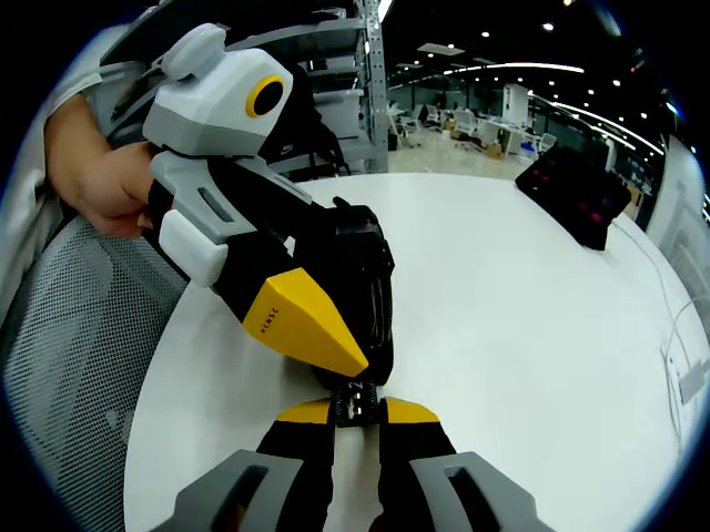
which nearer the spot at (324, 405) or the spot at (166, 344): the spot at (324, 405)
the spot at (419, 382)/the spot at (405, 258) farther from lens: the spot at (405, 258)
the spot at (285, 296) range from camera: 3 in
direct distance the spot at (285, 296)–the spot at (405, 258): 7 in
